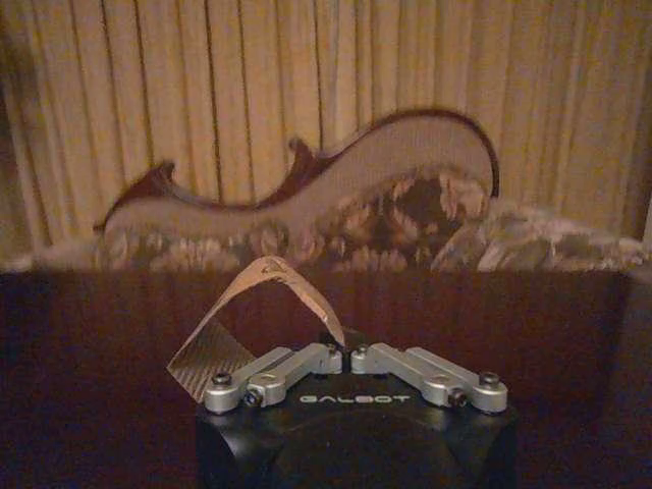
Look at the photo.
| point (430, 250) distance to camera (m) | 1.3 |
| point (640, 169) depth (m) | 2.1 |
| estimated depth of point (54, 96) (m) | 2.1 |
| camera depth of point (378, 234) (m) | 1.4 |
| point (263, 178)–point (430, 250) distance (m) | 1.2 |
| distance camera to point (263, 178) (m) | 2.2 |
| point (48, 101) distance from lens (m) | 2.1 |
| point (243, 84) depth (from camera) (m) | 2.1 |
